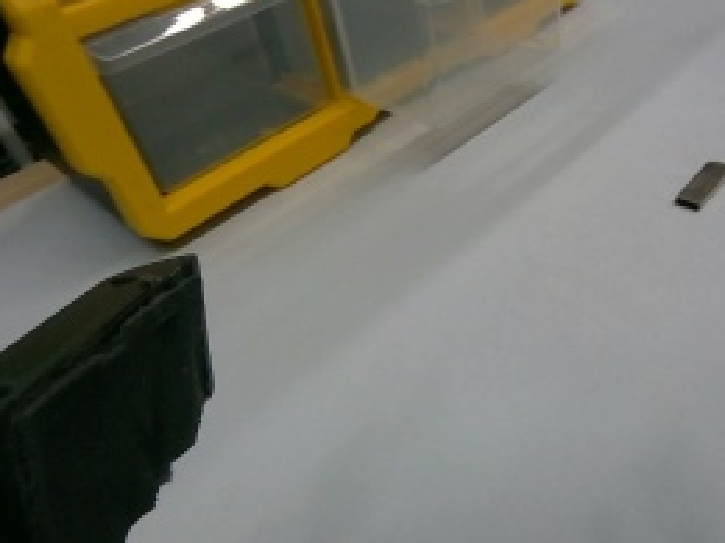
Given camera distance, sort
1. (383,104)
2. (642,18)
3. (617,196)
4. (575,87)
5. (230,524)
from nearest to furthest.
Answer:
(230,524) < (617,196) < (383,104) < (575,87) < (642,18)

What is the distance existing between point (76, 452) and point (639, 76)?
386 millimetres

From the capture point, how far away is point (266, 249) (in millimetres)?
312

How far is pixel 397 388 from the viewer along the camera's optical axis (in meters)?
0.23

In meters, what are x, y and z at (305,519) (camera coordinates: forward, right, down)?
(0.199, -0.017, 0.079)

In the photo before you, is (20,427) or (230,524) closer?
(20,427)

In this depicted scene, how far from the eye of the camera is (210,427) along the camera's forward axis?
9.33 inches

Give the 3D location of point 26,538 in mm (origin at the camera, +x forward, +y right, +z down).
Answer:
(63, -32, 26)

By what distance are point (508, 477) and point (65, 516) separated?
15.2cm

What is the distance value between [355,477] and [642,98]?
0.28 m

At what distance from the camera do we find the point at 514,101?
372 millimetres

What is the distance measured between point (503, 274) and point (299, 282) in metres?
0.09

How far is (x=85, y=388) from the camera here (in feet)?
0.22

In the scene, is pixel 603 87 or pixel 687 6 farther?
pixel 687 6

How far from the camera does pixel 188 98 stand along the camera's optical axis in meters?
0.31

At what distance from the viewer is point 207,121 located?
320mm

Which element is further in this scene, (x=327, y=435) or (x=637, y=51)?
(x=637, y=51)

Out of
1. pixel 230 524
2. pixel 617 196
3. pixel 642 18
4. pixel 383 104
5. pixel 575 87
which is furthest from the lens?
pixel 642 18

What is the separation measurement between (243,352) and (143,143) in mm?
116

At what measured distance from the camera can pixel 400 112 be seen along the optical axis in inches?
13.05

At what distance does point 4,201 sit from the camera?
419 mm

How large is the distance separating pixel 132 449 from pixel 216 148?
0.892ft

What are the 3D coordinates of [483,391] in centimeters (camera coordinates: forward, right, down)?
(21.7, 4.5, 4.4)
